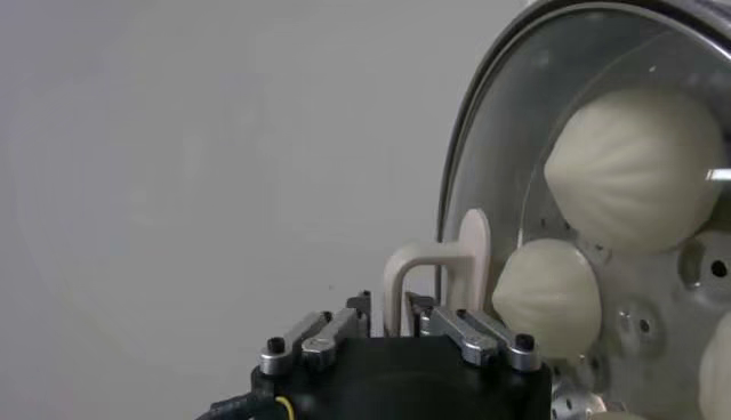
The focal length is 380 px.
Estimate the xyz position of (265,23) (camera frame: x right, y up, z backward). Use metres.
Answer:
(-0.125, 0.240, -0.467)

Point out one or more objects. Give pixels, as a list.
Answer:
- cream bar handle (440, 275)

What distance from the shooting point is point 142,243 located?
0.484 meters

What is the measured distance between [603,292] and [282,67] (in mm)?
424

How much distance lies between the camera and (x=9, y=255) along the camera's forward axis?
0.474 meters

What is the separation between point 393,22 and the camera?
0.483 meters

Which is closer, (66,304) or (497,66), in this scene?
(497,66)

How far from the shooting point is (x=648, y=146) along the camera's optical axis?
0.529 ft

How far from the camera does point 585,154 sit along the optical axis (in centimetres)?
17.6

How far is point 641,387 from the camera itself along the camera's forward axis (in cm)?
21.2

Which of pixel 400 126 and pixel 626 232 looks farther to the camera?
pixel 400 126

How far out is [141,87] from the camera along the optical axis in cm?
46.5

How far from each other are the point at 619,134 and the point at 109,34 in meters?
0.548

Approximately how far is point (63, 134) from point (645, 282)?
0.609 meters

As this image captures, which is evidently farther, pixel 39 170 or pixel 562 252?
pixel 39 170

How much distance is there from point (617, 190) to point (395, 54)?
382mm

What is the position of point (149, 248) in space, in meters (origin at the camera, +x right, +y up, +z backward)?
(-0.280, -0.041, -0.485)

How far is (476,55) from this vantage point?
493mm
